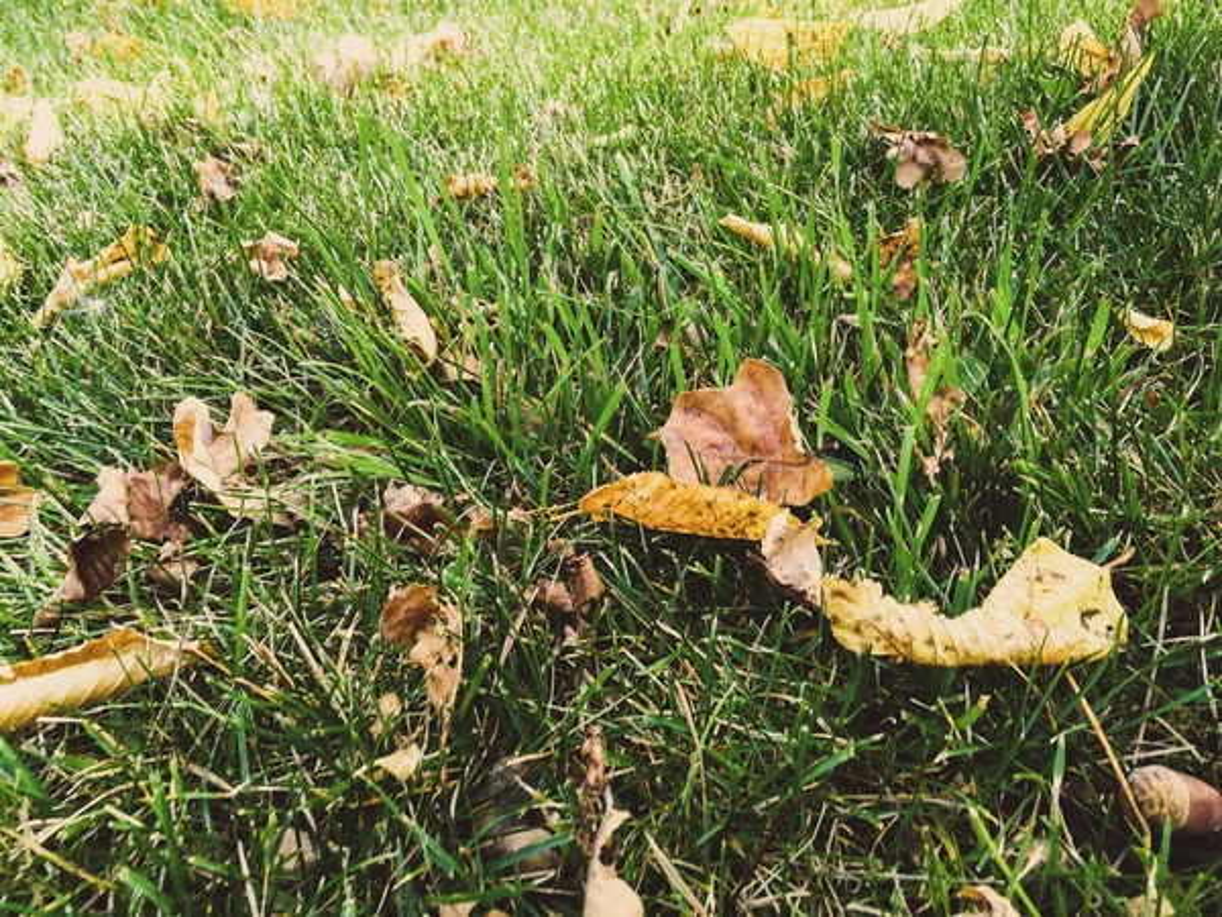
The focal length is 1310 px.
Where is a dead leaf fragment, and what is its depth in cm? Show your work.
Location: (994, 628)
Endpoints: (831, 628), (1121, 608)
Size in pixels = √((1121 − 831)² + (628 − 608)²) = 291 px
Real size ≈ 7.2 cm
Depth = focal length × real size / size in pixels = 1310 × 7.2 / 291 = 32.4 cm
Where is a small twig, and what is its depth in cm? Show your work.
Location: (1111, 761)
Endpoints: (1070, 673), (1149, 848)
Size in pixels = √((1149 − 1070)² + (848 − 673)²) = 192 px
Real size ≈ 4.3 cm
Depth = focal length × real size / size in pixels = 1310 × 4.3 / 192 = 29.3 cm
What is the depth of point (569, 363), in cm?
40.6
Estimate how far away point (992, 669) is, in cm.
32.5
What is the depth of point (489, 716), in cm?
33.4
